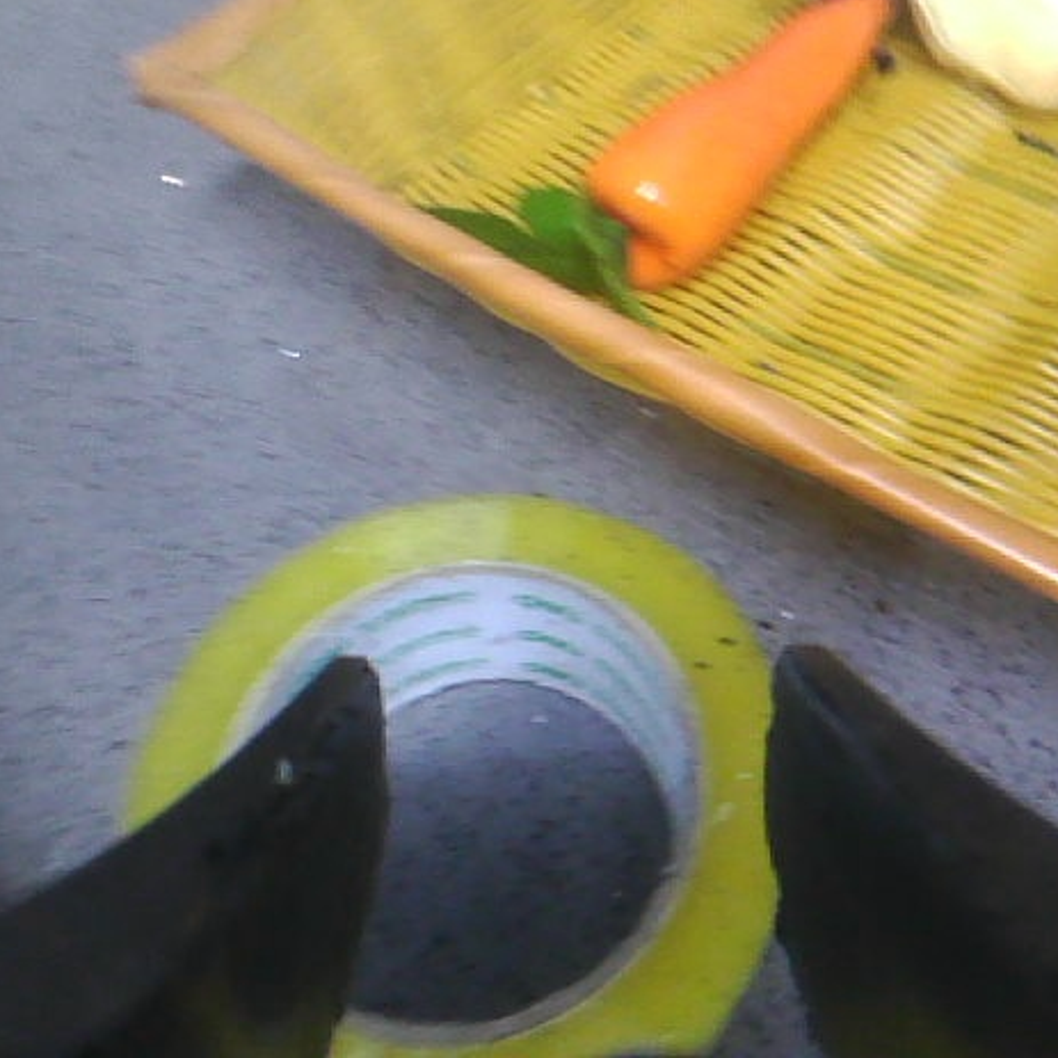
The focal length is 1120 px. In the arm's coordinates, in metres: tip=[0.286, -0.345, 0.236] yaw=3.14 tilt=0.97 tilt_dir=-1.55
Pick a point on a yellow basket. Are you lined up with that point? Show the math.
Yellow basket: at (990, 316)
Where the gripper would land, going straight down: (562, 1005)
Offset right in the image ≈ 0.112 m
Offset up in the image ≈ 0.167 m
Image right, in the arm's axes = (cos(yaw), sin(yaw)) = (cos(3.14), sin(3.14)) = (-1.000, 0.002)
Image up, in the arm's axes = (-sin(yaw), cos(yaw)) = (-0.002, -1.000)
Move = offset right × image right + offset up × image up = 0.112 × (-1.000, 0.002) + 0.167 × (-0.002, -1.000) = (-0.112, -0.167) m
Target = tip + move = (0.286, -0.345) + (-0.112, -0.167) = (0.174, -0.512) m
Distance to move = √((-0.112)² + (-0.167)²) = 0.201 m
Lined up (within 0.02 m)? 0.201 ≥ 0.02, so no
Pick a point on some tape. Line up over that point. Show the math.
Tape: at (563, 599)
Where the gripper would land, going straight down: (562, 1005)
Offset right in the image ≈ -0.001 m
Offset up in the image ≈ 0.064 m
Image right, in the arm's axes = (cos(yaw), sin(yaw)) = (cos(3.14), sin(3.14)) = (-1.000, 0.002)
Image up, in the arm's axes = (-sin(yaw), cos(yaw)) = (-0.002, -1.000)
Move = offset right × image right + offset up × image up = -0.001 × (-1.000, 0.002) + 0.064 × (-0.002, -1.000) = (0.001, -0.064) m
Target = tip + move = (0.286, -0.345) + (0.001, -0.064) = (0.287, -0.409) m
Distance to move = √(0.001² + (-0.064)²) = 0.064 m
Already lined up (within 0.02 m)? 0.064 ≥ 0.02, so no
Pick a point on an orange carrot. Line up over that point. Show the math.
Orange carrot: at (691, 167)
Where the gripper would land, going straight down: (562, 1005)
Offset right in the image ≈ 0.030 m
Offset up in the image ≈ 0.186 m
Image right, in the arm's axes = (cos(yaw), sin(yaw)) = (cos(3.14), sin(3.14)) = (-1.000, 0.002)
Image up, in the arm's axes = (-sin(yaw), cos(yaw)) = (-0.002, -1.000)
Move = offset right × image right + offset up × image up = 0.030 × (-1.000, 0.002) + 0.186 × (-0.002, -1.000) = (-0.030, -0.186) m
Target = tip + move = (0.286, -0.345) + (-0.030, -0.186) = (0.256, -0.531) m
Distance to move = √((-0.030)² + (-0.186)²) = 0.188 m
Already lined up (within 0.02 m)? 0.188 ≥ 0.02, so no
